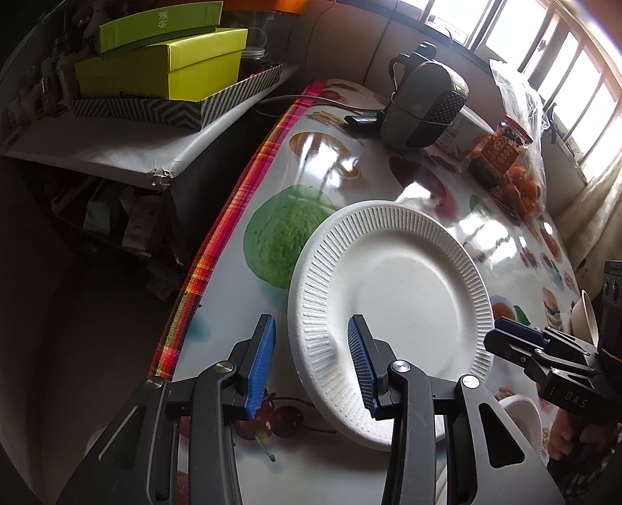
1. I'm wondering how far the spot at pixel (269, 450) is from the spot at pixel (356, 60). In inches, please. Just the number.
25.9
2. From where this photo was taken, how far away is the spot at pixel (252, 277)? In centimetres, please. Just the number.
14.3
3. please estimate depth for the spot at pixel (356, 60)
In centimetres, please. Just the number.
40.2
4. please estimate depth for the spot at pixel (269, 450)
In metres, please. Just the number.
0.095
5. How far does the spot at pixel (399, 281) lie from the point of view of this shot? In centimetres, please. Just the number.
15.9
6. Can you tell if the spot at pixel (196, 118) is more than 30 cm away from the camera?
nope
